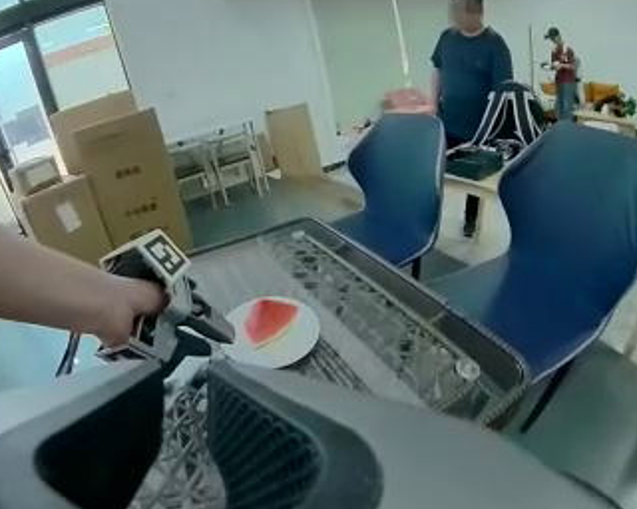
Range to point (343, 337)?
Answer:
47.3 centimetres
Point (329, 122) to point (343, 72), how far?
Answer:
70.2 centimetres
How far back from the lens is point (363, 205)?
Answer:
265.8 centimetres
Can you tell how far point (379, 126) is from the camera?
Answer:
112.1 centimetres
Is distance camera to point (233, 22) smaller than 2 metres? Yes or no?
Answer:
no
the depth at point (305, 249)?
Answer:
70.2 centimetres
